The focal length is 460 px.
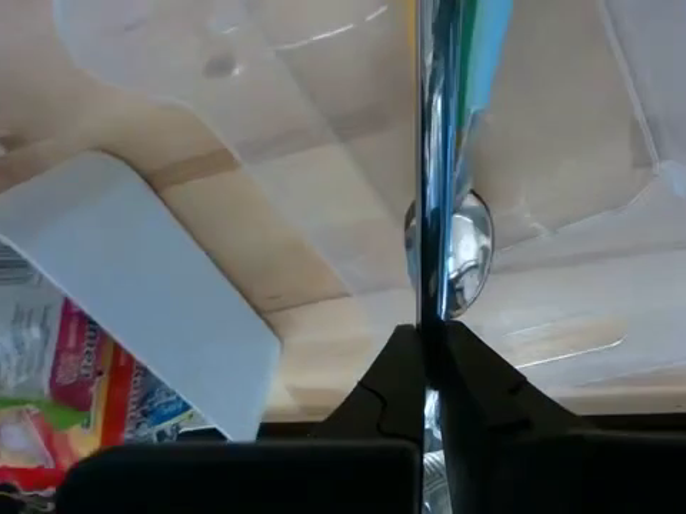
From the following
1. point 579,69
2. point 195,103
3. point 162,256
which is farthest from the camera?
point 162,256

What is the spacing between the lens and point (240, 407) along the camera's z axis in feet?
0.904

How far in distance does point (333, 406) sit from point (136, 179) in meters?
0.222

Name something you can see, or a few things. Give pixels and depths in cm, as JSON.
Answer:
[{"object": "white bin", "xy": [163, 286], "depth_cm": 25.4}, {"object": "spoon", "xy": [470, 246], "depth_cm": 20.3}]

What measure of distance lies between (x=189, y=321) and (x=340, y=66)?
0.157 m

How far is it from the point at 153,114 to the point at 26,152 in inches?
3.70

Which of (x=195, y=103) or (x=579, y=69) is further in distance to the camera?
(x=195, y=103)

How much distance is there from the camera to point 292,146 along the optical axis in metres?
0.228

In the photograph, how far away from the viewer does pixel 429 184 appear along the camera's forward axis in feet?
0.304

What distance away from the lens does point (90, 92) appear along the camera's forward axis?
23.8cm

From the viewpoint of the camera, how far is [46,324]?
0.204 m

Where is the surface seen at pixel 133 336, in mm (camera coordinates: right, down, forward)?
(-100, 38, 229)

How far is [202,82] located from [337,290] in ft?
0.445

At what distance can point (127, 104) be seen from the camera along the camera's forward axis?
0.237 meters

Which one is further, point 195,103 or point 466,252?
point 195,103

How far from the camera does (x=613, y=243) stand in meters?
0.214

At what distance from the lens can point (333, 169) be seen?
0.755 feet

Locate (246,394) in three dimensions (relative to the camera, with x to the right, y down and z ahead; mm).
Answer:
(-57, 83, 283)
